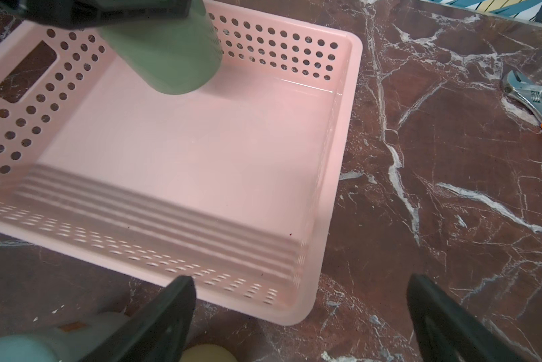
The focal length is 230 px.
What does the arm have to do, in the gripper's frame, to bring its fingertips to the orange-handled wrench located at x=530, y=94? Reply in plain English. 32.4 cm to the right, 2.0 cm up and 26.3 cm forward in the gripper frame.
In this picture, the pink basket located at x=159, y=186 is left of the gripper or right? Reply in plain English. Left, that's it.
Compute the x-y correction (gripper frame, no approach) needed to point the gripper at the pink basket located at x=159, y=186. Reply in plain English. To line the gripper up with the pink basket located at x=159, y=186 in its own frame, it should move 16.0 cm to the left and 5.3 cm down.
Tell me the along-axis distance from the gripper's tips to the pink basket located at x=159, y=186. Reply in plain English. Roughly 15.0 cm.
